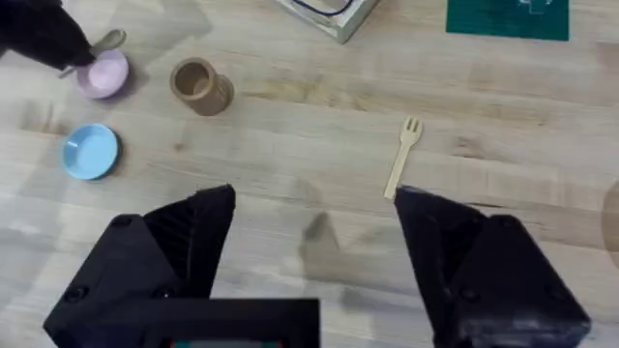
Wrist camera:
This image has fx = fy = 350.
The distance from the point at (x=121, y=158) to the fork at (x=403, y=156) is 0.382 m.
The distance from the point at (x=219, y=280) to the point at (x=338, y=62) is 0.331 m.
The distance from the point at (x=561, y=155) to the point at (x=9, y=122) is 0.757 m.
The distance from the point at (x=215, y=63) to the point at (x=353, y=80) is 0.198 m.
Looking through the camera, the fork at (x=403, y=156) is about 0.456 m away.
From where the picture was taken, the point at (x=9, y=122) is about 0.509 m away.
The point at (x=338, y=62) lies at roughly 0.492 m from the camera.
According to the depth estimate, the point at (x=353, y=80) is 0.485 m from the camera.
